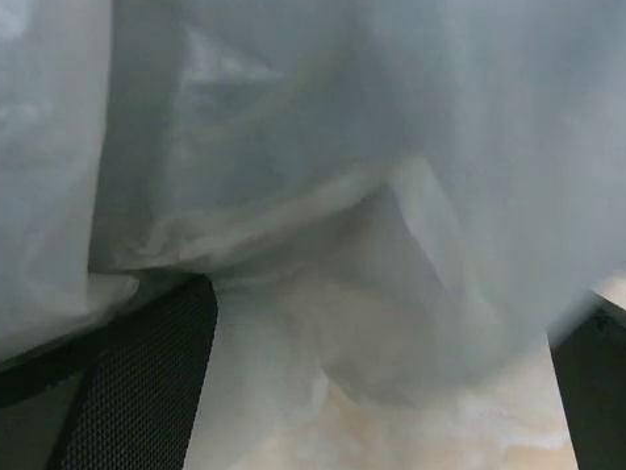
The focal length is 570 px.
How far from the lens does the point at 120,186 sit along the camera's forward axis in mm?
103

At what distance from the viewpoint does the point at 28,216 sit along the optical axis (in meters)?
0.093

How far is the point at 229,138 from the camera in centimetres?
10.0

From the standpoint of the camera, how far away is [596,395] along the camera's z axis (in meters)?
0.109

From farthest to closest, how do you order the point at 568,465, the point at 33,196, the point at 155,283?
the point at 568,465 > the point at 155,283 > the point at 33,196

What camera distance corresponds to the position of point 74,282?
0.337 feet

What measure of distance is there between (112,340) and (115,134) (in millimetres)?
36

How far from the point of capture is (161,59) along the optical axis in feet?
0.298

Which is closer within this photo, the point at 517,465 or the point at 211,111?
the point at 211,111

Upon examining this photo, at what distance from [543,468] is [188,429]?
132mm

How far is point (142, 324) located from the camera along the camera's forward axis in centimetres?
11.5

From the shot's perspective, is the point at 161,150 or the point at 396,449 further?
the point at 396,449

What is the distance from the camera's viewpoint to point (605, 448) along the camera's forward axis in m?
0.105

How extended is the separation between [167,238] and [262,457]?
131mm

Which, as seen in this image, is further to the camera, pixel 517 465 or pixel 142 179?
pixel 517 465

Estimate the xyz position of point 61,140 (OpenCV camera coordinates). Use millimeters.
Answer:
(-38, -14, 90)

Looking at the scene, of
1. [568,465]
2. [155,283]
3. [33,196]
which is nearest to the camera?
[33,196]

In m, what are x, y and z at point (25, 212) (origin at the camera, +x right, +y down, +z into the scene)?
(-0.044, -0.004, 0.093)

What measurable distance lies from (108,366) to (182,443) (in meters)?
0.040

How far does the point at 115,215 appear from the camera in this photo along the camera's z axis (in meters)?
0.106

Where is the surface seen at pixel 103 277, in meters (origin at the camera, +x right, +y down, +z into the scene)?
(-0.039, 0.008, 0.112)

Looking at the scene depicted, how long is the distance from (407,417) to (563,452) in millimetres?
57
